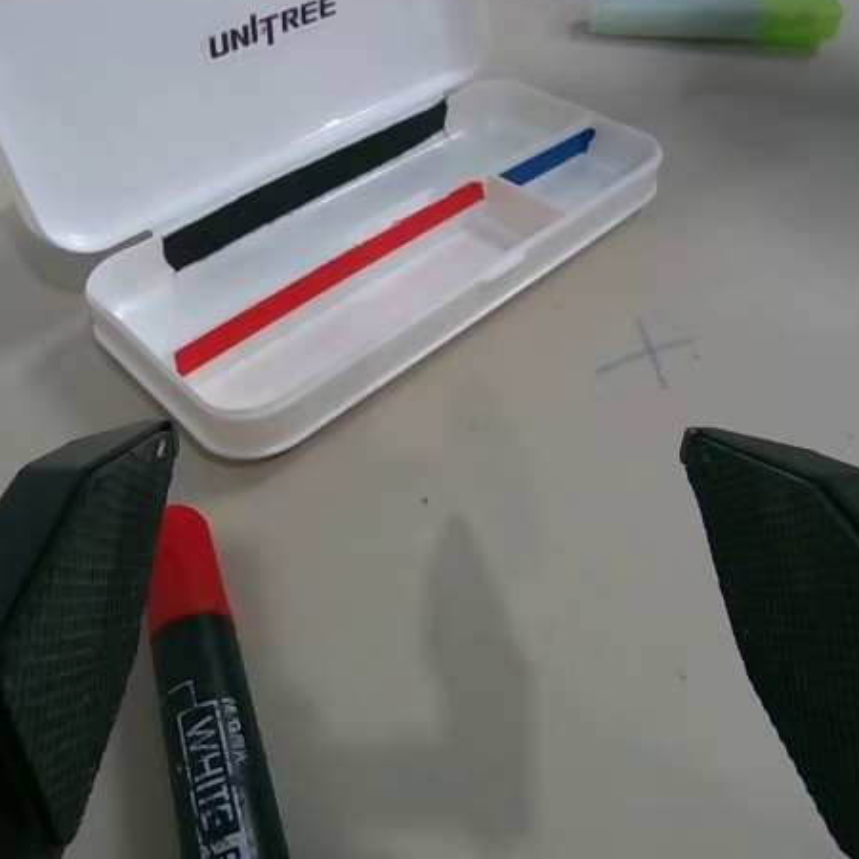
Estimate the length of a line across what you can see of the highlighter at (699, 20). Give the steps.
Physical size ~ 10.5 cm
Opposite edges: (590, 20), (840, 20)
Apparent size = 840 - 590 = 250 px
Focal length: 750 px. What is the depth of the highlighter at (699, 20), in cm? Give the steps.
Depth = focal length * physical size / apparent size = 750 * 10.5 / 250 = 31.5 cm
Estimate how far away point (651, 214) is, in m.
0.248
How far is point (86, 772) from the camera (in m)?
0.072
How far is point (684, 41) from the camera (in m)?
0.335
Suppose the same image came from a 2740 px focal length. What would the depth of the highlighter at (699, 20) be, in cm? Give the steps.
Depth = focal length * physical size / apparent size = 2740 * 10.5 / 250 = 115.1 cm
